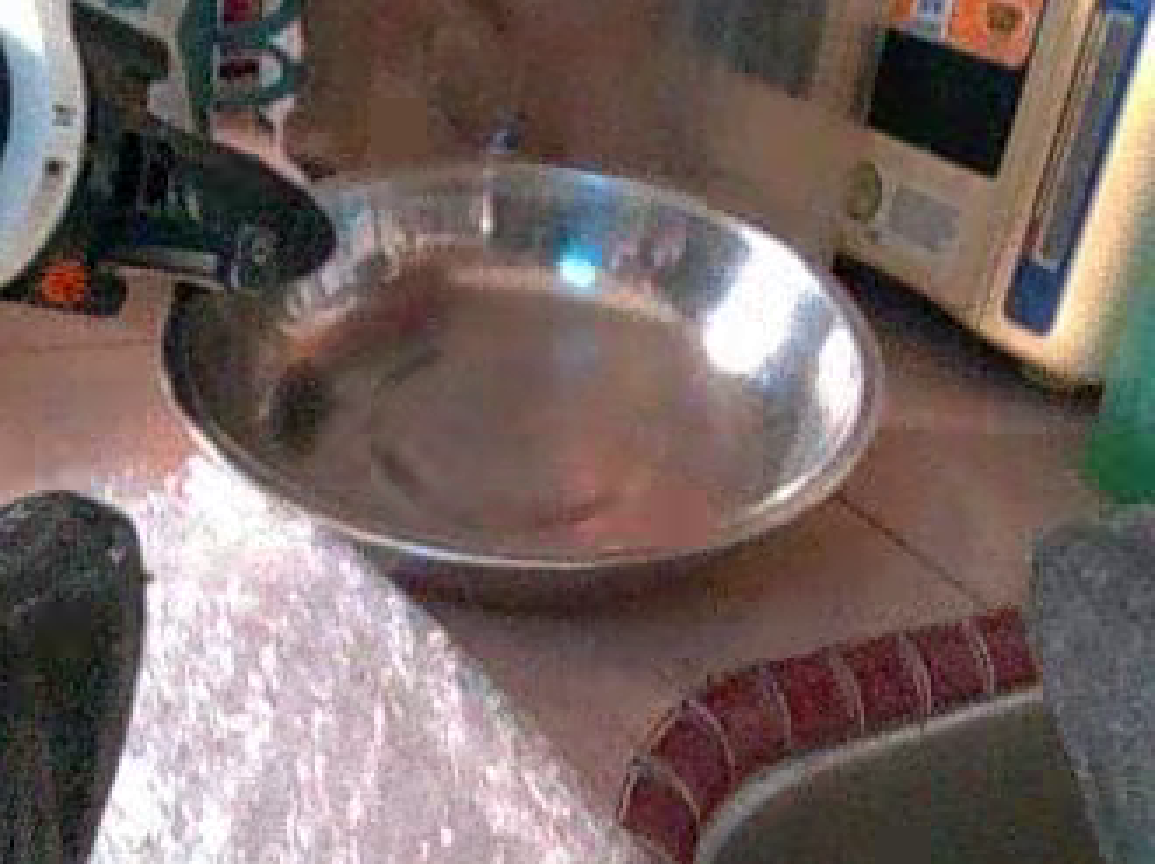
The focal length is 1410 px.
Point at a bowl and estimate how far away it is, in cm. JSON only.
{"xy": [547, 383], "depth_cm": 36.4}
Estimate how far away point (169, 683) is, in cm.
23.5
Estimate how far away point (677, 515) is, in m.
0.324
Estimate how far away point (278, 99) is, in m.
0.520
